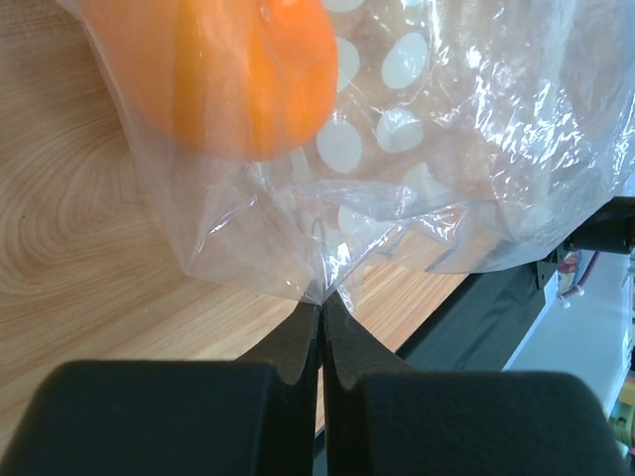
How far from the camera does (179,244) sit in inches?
6.13

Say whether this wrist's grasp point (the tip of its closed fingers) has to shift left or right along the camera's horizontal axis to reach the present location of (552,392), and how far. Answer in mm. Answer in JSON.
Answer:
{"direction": "right", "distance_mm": 20}

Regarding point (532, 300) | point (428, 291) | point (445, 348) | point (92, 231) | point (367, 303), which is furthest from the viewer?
point (532, 300)

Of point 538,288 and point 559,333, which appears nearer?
point 538,288

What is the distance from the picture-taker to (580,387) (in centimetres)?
3.2

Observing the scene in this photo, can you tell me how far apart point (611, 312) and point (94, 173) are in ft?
2.66

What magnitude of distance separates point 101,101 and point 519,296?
392 millimetres

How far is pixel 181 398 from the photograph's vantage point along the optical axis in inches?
1.23

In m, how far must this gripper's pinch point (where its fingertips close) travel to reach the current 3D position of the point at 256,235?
0.03

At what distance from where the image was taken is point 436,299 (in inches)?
11.77

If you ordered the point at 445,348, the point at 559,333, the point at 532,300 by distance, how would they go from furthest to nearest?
the point at 559,333
the point at 532,300
the point at 445,348

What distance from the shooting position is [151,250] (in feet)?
0.51

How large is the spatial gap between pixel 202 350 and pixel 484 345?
10.78 inches

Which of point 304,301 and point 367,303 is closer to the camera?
point 304,301

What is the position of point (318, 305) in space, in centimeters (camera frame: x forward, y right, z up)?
(11.7, -0.2, -2.0)

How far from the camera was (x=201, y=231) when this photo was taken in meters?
0.14

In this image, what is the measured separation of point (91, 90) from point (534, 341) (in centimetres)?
47.1

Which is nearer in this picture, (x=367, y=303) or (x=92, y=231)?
(x=92, y=231)

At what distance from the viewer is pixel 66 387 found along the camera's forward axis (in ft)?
0.10

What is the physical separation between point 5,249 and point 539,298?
0.46 m

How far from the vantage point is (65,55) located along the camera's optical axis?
0.13 meters

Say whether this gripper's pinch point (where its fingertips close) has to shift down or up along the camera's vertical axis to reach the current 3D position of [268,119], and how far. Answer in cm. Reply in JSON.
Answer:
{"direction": "up", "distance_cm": 5.9}

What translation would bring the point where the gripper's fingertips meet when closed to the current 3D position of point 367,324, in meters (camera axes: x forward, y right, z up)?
(0.101, 0.029, -0.034)

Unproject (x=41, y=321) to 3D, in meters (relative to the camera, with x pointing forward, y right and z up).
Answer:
(0.134, -0.099, -0.028)

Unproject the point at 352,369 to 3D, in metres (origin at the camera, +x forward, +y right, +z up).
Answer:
(0.071, 0.005, -0.024)

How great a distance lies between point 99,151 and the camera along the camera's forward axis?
14.0 centimetres

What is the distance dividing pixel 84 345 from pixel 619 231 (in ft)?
1.50
